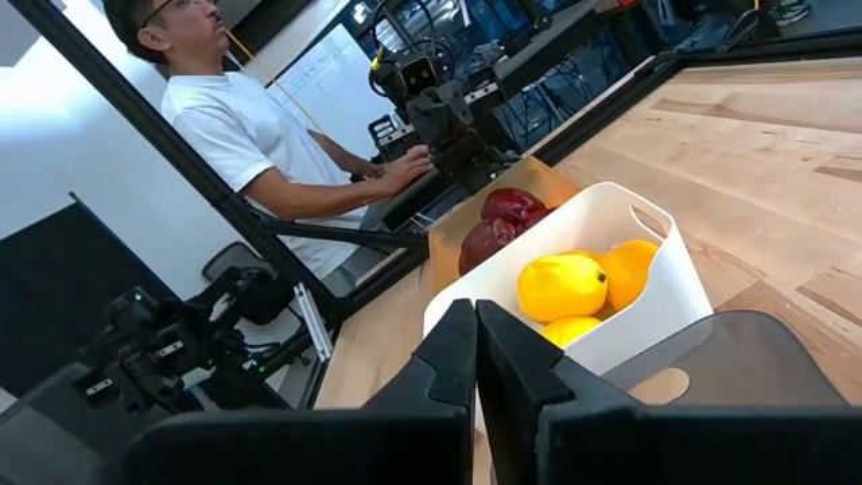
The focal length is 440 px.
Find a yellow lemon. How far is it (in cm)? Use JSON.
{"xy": [560, 280], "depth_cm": 30.0}
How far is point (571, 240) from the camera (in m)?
0.388
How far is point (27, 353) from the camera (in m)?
1.704
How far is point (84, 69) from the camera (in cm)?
65.9
